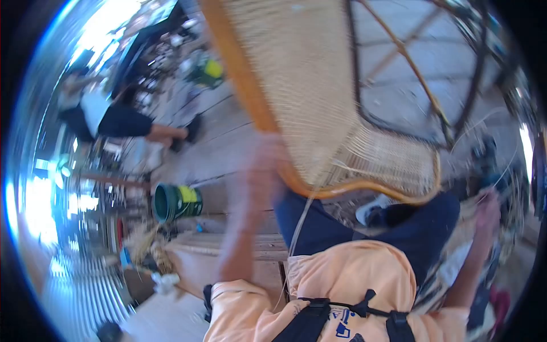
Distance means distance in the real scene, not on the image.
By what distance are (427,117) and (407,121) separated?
6.01 inches

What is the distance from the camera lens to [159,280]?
0.873 m

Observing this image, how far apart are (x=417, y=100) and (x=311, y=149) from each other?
0.802 meters

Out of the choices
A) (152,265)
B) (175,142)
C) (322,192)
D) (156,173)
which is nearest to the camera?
(322,192)

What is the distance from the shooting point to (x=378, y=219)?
60.8 cm

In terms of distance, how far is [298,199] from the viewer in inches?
19.65

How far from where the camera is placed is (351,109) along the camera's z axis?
534 mm

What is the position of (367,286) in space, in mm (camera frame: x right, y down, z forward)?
(167, 208, 250)

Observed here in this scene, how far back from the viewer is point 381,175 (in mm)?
523

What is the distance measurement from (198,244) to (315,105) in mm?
1111

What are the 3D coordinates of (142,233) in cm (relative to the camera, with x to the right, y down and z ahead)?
(-127.0, 52.9, 119.2)

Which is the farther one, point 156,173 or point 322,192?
point 156,173

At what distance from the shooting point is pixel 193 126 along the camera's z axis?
152.3 cm

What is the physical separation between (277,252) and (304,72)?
0.696 meters

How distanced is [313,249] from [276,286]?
0.333 metres

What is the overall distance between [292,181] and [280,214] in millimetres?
134

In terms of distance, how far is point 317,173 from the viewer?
0.492 meters

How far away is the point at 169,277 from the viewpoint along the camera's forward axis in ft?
2.969

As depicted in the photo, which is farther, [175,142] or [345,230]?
[175,142]

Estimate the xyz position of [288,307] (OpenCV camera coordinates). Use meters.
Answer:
(0.017, 0.214, 0.228)

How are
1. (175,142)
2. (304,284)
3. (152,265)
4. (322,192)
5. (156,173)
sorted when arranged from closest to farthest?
(304,284)
(322,192)
(152,265)
(175,142)
(156,173)

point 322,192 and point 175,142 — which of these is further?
point 175,142

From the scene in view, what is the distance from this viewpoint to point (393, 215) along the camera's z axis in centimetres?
53.6
